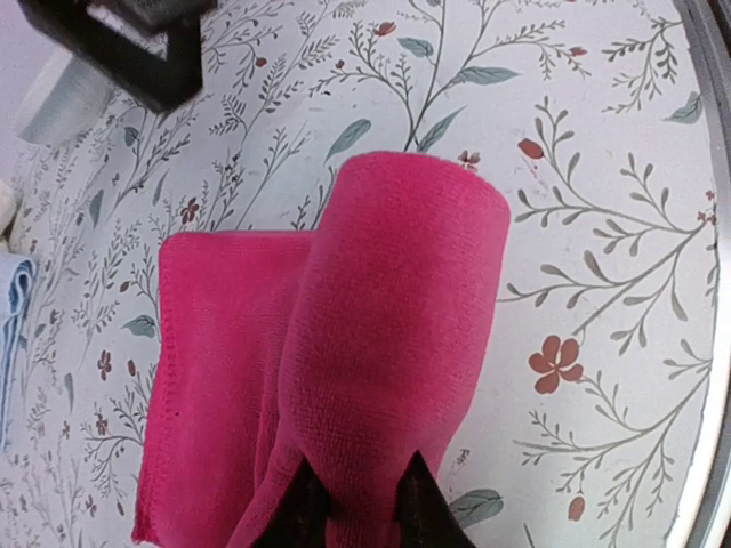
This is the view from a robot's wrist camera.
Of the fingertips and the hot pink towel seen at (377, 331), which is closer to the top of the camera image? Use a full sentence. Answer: The hot pink towel seen at (377, 331) is nearer the top of the camera image than the fingertips.
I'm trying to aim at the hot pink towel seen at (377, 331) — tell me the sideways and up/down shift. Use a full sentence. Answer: Aiming the tool tip at the hot pink towel seen at (377, 331) without moving forward requires 0.3 centimetres right and 4.0 centimetres up.
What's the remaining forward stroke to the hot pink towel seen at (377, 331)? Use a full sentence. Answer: Looking down the gripper's axis, the fingertips are behind the hot pink towel seen at (377, 331) by 0.5 centimetres.
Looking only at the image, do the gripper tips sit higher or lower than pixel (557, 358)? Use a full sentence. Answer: The gripper tips are lower in the image.
